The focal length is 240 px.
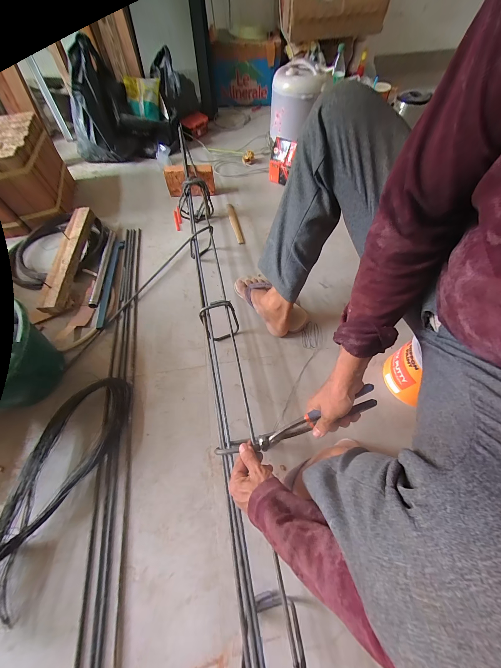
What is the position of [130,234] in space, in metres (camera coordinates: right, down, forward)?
(-0.445, -0.367, 0.874)

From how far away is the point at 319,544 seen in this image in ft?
0.89

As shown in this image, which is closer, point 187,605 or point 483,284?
point 483,284

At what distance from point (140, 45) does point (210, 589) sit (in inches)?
75.17

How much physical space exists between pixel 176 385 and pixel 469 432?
0.57 m

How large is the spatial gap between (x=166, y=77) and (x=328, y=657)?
1731mm

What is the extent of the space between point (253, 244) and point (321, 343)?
1.402 ft

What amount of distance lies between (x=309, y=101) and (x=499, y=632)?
4.776 ft

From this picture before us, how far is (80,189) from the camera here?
3.175 feet

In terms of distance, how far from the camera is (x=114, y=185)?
97.7 centimetres

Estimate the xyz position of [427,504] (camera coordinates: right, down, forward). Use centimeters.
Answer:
(8.7, 8.4, 11.7)

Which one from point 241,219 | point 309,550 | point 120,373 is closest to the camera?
point 309,550

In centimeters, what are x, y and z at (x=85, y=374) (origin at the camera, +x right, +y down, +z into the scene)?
(-44.4, 10.9, 63.6)

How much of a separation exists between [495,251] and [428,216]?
3.26 inches

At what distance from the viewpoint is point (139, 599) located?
16.87 inches

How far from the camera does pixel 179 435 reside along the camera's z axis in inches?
22.05

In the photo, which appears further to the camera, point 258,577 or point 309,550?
point 258,577

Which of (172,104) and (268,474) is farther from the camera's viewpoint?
(172,104)

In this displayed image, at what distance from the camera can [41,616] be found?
417mm

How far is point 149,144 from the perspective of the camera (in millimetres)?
1054

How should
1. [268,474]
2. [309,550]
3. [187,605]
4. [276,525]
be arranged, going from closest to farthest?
[309,550] → [276,525] → [268,474] → [187,605]

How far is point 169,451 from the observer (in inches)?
21.40

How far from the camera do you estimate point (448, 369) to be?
0.896 ft
